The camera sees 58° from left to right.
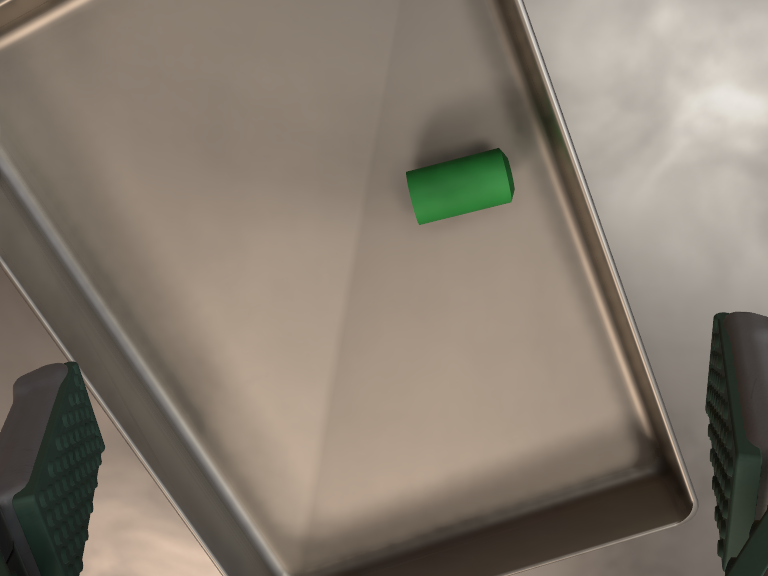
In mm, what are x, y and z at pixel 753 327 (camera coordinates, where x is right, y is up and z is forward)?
(72, -8, 135)

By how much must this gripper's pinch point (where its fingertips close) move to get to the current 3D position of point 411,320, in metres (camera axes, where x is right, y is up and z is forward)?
(0.010, 0.008, 0.127)

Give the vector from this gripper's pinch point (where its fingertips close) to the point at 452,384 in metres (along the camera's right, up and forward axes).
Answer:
(0.028, -0.020, 0.139)

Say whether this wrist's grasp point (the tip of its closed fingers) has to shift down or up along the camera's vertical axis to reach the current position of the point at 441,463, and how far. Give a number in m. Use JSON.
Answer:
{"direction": "down", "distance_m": 0.058}

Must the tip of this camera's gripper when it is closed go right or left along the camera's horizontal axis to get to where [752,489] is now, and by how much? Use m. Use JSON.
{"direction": "right", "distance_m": 0.055}

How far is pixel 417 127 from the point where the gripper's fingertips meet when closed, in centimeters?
12.5

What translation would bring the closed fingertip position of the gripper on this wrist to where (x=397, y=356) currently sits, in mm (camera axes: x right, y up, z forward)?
(5, -7, 135)

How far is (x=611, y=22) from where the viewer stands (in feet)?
0.78

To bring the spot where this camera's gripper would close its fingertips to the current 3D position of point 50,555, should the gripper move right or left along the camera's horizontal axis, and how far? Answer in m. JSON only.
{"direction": "left", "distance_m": 0.058}

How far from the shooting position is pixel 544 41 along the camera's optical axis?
241 millimetres

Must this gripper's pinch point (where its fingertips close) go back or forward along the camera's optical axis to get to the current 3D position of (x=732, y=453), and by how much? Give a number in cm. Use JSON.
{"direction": "back", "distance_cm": 4.8}

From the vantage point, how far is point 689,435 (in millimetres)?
304

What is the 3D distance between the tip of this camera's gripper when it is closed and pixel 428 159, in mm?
123

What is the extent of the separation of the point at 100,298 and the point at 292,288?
80 mm

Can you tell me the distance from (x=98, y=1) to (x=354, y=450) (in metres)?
0.21

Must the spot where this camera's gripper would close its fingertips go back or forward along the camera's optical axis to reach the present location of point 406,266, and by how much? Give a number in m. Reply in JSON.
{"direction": "forward", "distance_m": 0.118}

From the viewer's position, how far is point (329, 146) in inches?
10.10

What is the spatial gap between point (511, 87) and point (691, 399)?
156 millimetres

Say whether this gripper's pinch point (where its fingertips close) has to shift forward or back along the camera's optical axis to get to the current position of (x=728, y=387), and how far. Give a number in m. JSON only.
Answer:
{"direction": "back", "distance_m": 0.036}

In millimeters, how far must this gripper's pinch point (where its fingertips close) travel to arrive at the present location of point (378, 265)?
122
